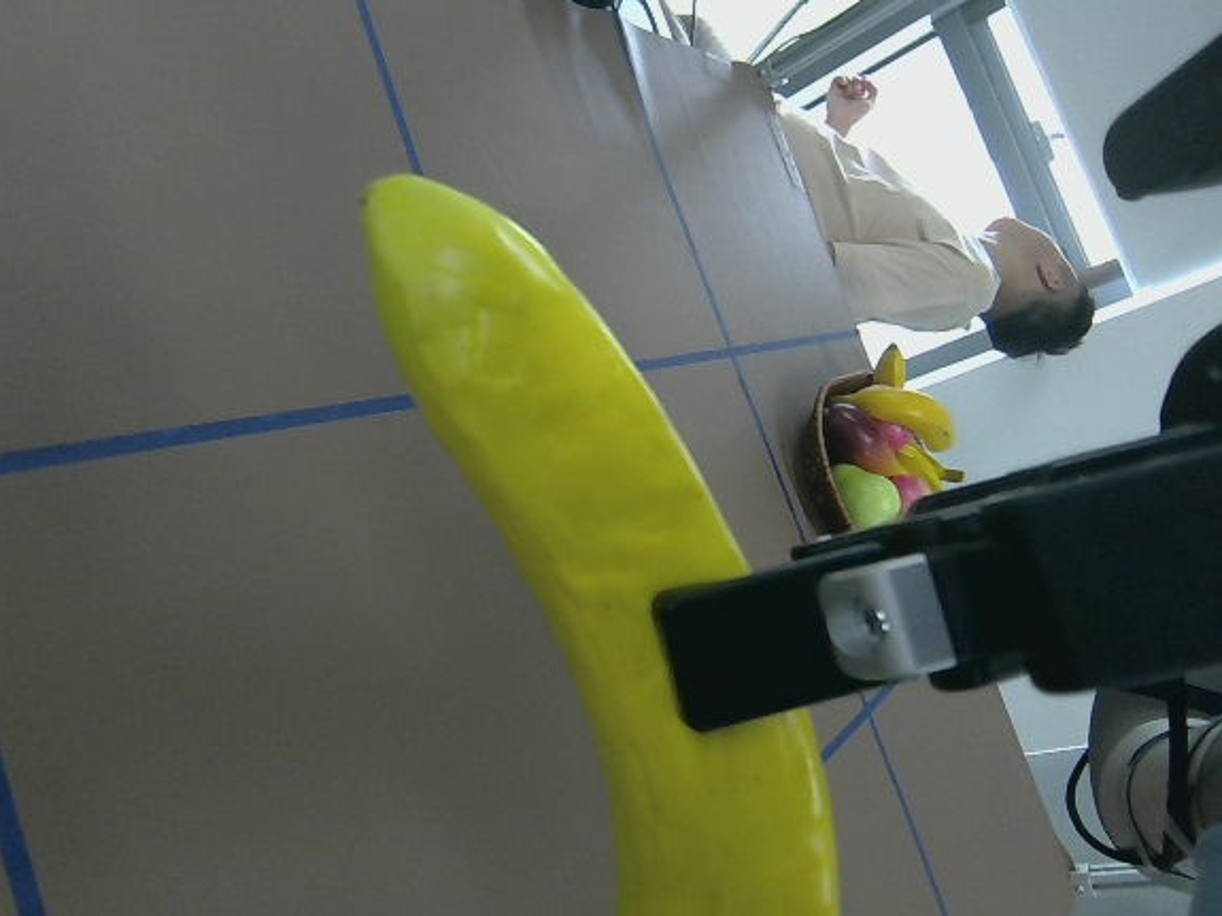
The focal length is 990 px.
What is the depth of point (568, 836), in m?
0.638
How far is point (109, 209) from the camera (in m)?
0.534
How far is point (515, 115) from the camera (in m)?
0.874
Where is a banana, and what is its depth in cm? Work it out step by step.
Pixel: (912, 409)
Edges: (862, 388), (954, 434)
Size in pixels = sqrt((954 - 862)^2 + (434 - 388)^2) = 103 px
True size ≈ 12.2 cm
Distance = focal length * true size / size in pixels = 990 * 12.2 / 103 = 117.3 cm
